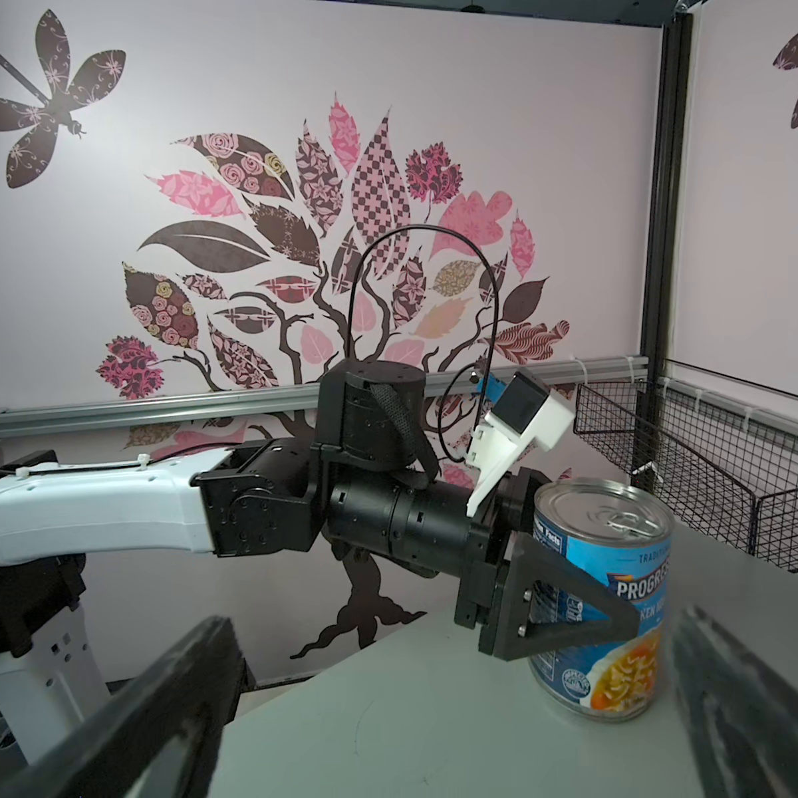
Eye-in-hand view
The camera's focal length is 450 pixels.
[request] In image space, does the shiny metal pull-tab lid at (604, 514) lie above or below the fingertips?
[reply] Above
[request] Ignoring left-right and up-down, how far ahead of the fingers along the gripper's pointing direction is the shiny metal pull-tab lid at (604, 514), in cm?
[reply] Roughly 14.6 cm
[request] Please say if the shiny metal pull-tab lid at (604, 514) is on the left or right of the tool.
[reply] Right
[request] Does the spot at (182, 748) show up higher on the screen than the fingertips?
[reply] No
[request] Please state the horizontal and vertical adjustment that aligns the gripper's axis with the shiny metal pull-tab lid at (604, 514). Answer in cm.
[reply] Right by 9.7 cm, then down by 10.5 cm
